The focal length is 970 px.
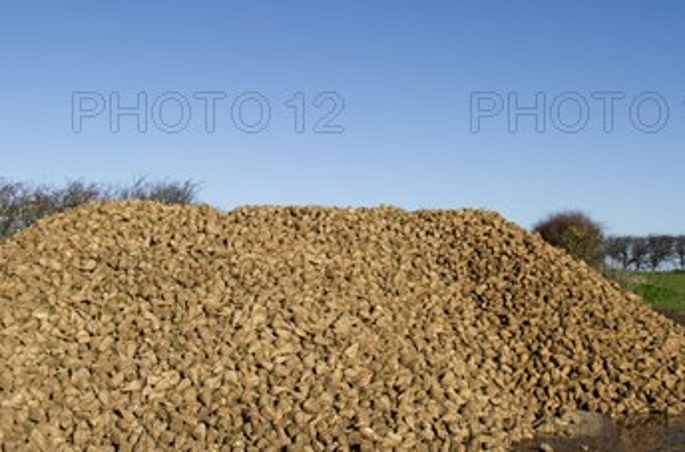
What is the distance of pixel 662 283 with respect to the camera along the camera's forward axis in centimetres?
3080

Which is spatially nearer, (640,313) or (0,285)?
(0,285)

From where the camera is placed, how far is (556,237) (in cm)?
2306

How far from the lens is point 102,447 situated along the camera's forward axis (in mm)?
7414

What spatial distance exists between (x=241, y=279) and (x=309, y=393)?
2.09 metres

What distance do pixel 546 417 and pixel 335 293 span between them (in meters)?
2.39

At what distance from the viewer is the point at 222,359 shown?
8.62 m

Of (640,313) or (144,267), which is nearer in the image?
(144,267)

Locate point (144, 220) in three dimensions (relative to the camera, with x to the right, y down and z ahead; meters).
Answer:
(-2.36, -0.07, 11.39)

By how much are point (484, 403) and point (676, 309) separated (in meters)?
16.2

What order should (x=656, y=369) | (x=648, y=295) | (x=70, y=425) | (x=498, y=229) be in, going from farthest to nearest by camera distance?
(x=648, y=295), (x=498, y=229), (x=656, y=369), (x=70, y=425)

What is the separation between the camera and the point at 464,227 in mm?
13467

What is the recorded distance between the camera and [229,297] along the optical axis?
9.64 meters

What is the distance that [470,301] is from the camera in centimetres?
1159

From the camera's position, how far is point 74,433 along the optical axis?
7.53 meters

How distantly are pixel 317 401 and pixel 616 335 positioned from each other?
473cm

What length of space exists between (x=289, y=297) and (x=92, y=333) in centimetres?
201

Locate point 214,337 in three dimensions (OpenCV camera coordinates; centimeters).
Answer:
(-119, 103, 894)

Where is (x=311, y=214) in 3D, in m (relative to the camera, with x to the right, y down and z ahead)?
(-0.41, -0.16, 12.72)

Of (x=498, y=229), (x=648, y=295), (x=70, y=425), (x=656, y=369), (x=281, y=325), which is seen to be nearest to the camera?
(x=70, y=425)

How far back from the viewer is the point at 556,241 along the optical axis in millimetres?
22965

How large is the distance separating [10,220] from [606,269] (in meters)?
14.9

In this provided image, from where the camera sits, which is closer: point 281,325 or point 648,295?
point 281,325
